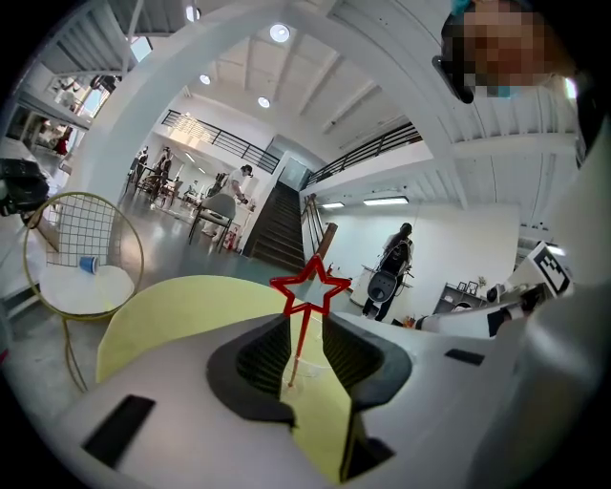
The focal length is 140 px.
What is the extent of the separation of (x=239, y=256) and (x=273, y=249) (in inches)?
31.64

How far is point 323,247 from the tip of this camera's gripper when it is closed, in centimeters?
277.6

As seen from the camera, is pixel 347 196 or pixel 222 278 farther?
pixel 347 196

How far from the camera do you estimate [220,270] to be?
1.384 meters

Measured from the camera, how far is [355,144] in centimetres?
530.5

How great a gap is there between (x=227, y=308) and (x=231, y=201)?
171.8 cm

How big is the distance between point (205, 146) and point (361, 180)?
234.94 inches

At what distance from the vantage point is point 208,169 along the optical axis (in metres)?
5.453

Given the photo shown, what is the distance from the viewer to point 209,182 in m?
5.658

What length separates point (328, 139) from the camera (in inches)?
237.53

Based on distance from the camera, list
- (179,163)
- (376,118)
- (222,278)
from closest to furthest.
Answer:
(222,278) < (376,118) < (179,163)

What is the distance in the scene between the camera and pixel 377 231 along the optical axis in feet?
10.789

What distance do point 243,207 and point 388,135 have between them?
3.311 meters

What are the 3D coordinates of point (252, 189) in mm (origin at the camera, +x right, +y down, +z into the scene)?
(-2141, -2233, 5476)

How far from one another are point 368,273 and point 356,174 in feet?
6.758

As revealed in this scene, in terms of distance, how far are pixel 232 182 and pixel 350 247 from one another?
3.252 m

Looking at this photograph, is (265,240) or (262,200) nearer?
(262,200)

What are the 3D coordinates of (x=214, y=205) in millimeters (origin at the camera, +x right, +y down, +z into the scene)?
(-1114, -473, 1570)

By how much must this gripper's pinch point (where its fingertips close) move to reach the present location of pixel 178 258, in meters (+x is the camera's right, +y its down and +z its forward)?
(-1.222, 0.082, 1.004)

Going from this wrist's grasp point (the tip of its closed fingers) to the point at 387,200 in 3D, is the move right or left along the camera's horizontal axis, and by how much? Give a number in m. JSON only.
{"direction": "right", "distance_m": 1.678}

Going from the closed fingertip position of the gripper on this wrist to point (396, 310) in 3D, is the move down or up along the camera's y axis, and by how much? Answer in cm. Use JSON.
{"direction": "down", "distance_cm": 110.1}

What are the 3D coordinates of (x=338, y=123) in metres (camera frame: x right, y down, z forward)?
(1.406, -5.099, 4.961)

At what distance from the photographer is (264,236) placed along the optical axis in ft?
9.602

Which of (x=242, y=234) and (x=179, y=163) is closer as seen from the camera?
(x=242, y=234)

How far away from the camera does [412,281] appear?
84.96 inches

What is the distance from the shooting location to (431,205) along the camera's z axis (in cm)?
226.8

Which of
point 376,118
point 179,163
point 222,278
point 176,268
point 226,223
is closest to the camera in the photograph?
point 222,278
